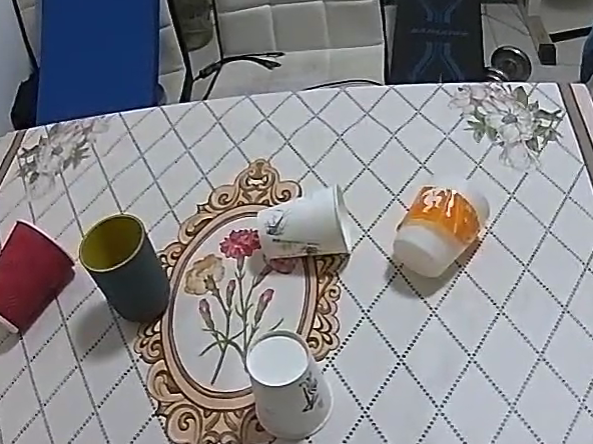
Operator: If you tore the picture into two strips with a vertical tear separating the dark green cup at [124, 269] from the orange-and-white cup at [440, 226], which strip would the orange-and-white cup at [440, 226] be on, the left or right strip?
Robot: right
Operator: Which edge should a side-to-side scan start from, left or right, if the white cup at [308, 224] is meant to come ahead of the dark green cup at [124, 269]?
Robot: right
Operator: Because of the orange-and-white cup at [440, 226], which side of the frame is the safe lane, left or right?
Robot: left
